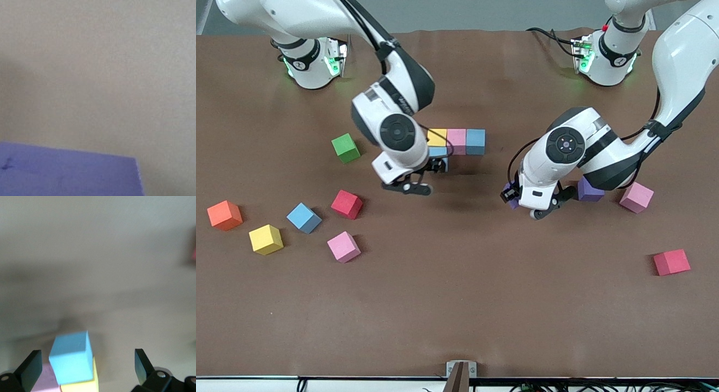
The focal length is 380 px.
distance camera pixel (195, 110) -> Approximately 27.3 cm.
20 cm — is pixel (190, 79) closer than that to the camera? -> no
distance camera pixel (6, 99) -> Estimated at 26.2 cm.
Find the distance between pixel (100, 70) and the camera. -> About 26.1 cm.
Find out if pixel (176, 93) is farther than 50 cm from the camera -> no
46 cm: is pixel (42, 21) farther than that from the camera? -> no
